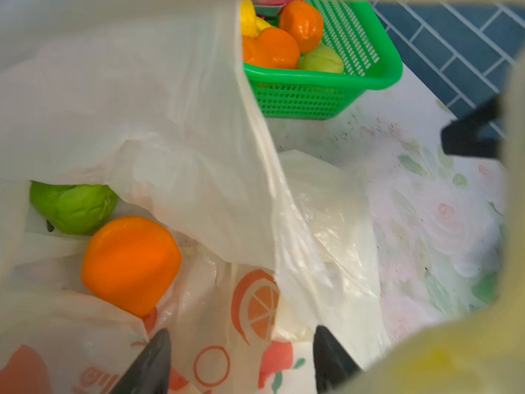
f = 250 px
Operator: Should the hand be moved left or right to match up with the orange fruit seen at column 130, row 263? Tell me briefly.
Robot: From what I can see, left.
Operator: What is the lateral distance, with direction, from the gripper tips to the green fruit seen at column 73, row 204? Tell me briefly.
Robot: Looks like 13.2 cm to the left.
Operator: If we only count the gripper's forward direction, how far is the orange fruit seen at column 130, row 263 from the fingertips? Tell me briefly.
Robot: Around 9.1 cm to go.
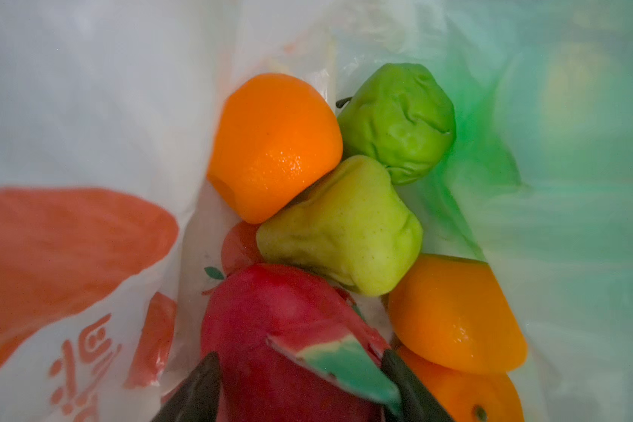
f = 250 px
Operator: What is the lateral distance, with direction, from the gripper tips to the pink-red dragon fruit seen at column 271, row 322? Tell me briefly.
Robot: Looks like 0.8 cm to the left.
